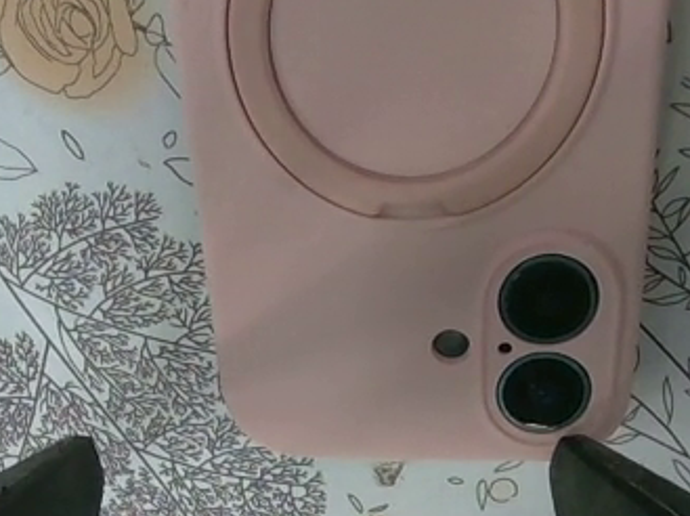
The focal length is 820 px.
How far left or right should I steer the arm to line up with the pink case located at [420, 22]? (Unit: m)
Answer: 0.016 m to the right
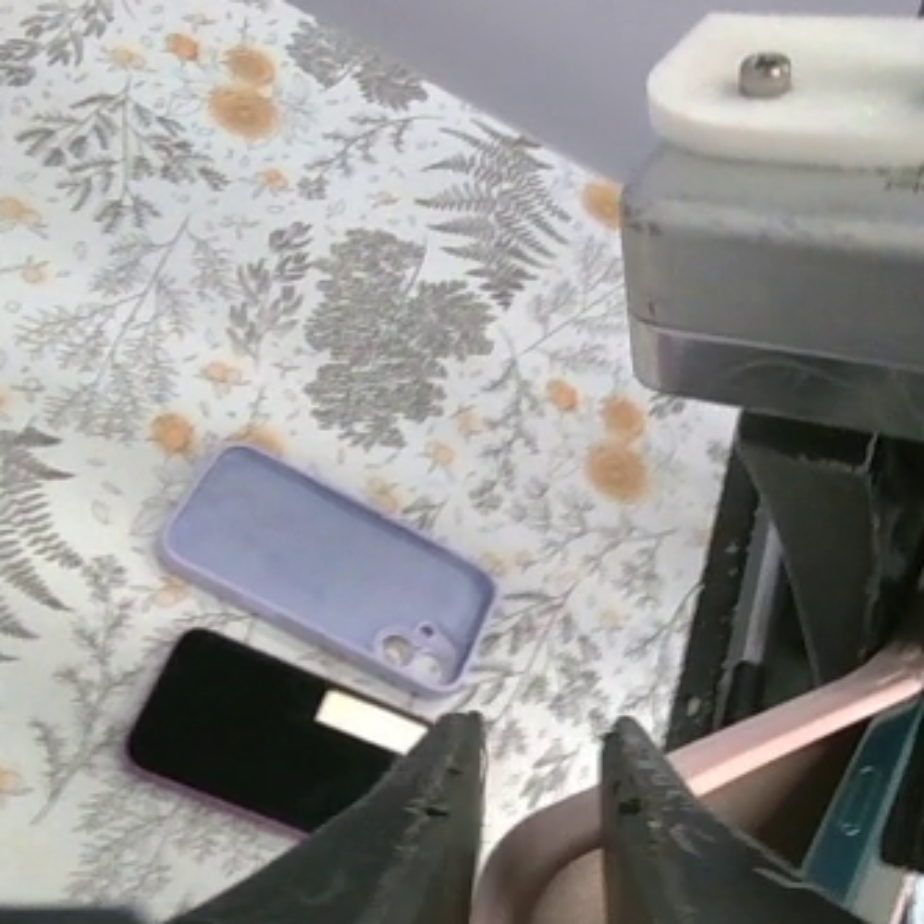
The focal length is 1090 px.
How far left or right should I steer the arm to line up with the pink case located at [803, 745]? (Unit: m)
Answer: 0.043 m to the right
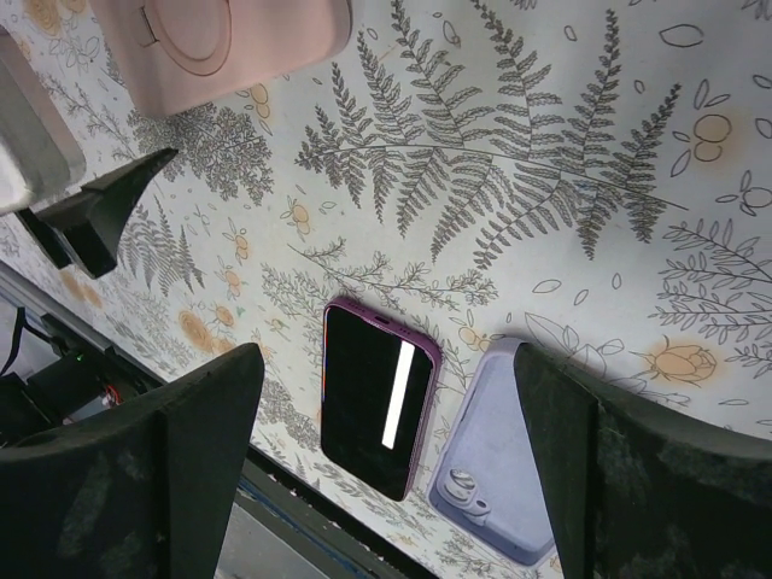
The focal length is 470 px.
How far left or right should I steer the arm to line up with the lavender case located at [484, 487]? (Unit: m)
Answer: 0.055 m to the right
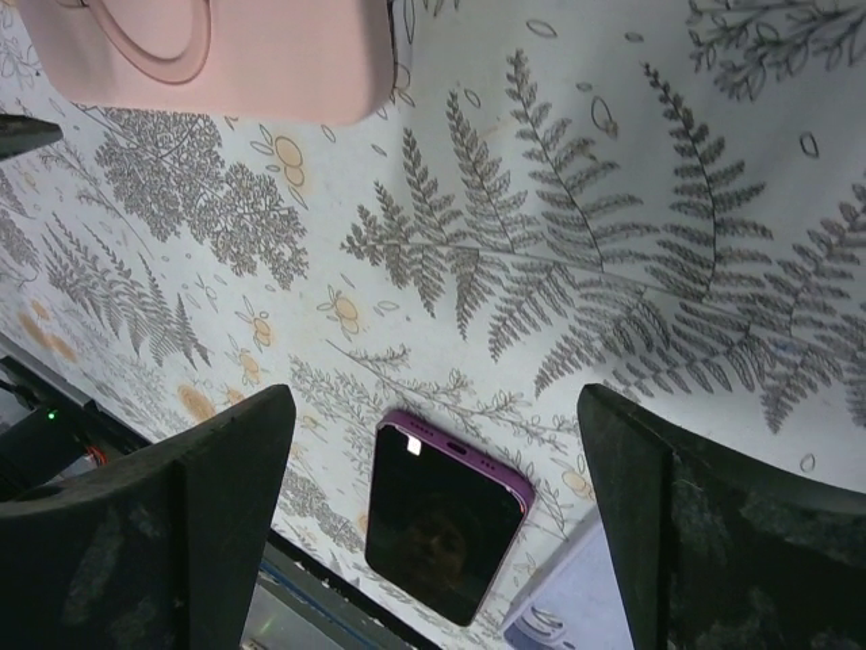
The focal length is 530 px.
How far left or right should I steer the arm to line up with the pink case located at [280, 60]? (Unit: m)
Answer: 0.040 m to the left
